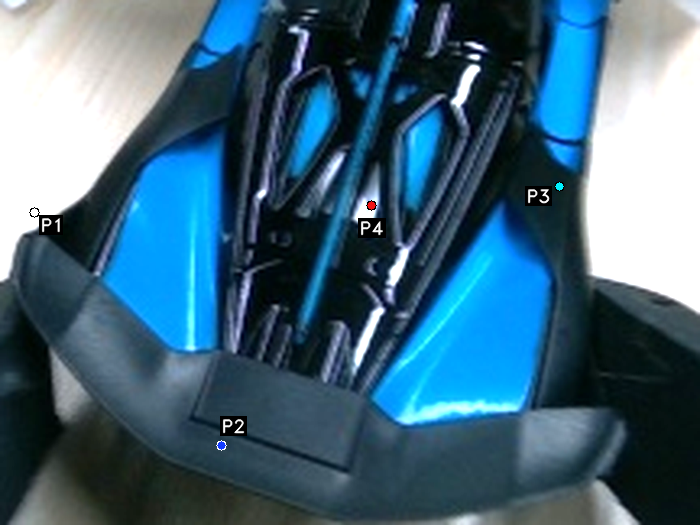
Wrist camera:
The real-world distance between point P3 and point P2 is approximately 5.0 centimeters.
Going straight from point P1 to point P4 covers 6.9 centimeters.
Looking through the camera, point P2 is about 6.2 centimeters away.
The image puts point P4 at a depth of 8.0 centimeters.
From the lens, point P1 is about 11.7 centimeters away.
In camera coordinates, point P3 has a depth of 8.7 centimeters.
